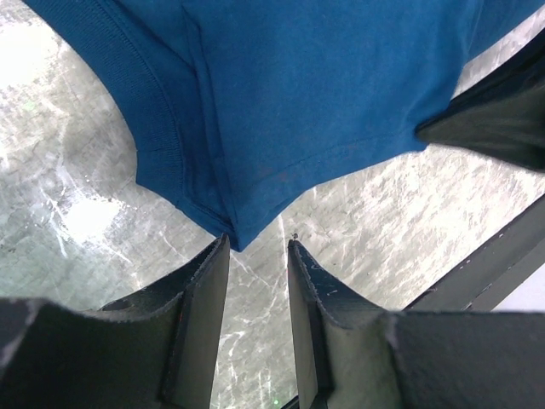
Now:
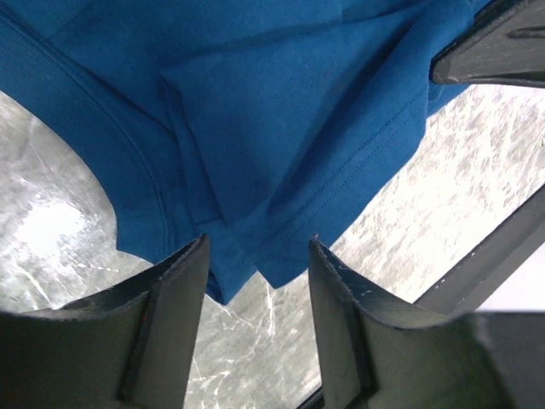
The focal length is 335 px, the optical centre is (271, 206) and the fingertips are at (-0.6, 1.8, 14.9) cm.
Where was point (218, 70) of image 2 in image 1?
[237, 5]
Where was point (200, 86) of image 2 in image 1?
[219, 21]
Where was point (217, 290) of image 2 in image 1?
[233, 238]
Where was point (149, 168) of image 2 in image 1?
[169, 102]
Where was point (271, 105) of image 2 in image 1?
[285, 47]
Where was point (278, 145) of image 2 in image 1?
[288, 89]
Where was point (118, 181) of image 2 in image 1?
[140, 114]
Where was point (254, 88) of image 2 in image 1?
[271, 26]
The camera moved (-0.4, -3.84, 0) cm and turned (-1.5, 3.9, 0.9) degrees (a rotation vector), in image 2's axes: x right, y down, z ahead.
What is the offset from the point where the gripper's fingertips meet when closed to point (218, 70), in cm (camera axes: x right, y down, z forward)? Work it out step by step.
Same point in image 1: (237, 5)
Lens distortion: small
With the camera's turn undone = (237, 5) rotated by (1.5, -3.9, -0.9) degrees = (210, -8)
Parallax in y = -8 - 70 = -78 px
Pixels from centre = -8 - 206 = -214 px
Depth = (focal length * move down - pixels from centre * move ahead) / parallax = (335 * (-3.84) - (-214) * 0) / (-78) = (-1286.4 - 0) / (-78) = -1286.4 / (-78) = 16.5 cm
Right of the camera = (x - centre x) * depth / focal length = (218 - 271) * 16.5 / 335 = -2.6 cm
Down from the camera = (y - centre y) * depth / focal length = (70 - 206) * 16.5 / 335 = -6.7 cm
Offset = (right, down, depth) - fingertips = (-2.6, -6.7, 16.5) - (-0.6, 1.8, 14.9) = (-2.0, -8.5, 1.6) cm
Between the fingers? no
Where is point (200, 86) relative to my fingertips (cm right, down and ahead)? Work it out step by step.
Same point in image 1: (219, 21)
Lens distortion: small
With the camera's turn undone = (219, 21) rotated by (1.5, -3.9, -0.9) degrees = (191, 8)
Parallax in y = 8 - 86 = -78 px
Pixels from centre = 8 - 206 = -198 px
Depth = (focal length * move down - pixels from centre * move ahead) / parallax = (335 * (-3.84) - (-198) * 0) / (-78) = (-1286.4 - 0) / (-78) = -1286.4 / (-78) = 16.5 cm
Right of the camera = (x - centre x) * depth / focal length = (200 - 271) * 16.5 / 335 = -3.5 cm
Down from the camera = (y - centre y) * depth / focal length = (86 - 206) * 16.5 / 335 = -5.9 cm
Offset = (right, down, depth) - fingertips = (-3.5, -5.9, 16.5) - (-0.6, 1.8, 14.9) = (-2.9, -7.7, 1.6) cm
Between the fingers? no
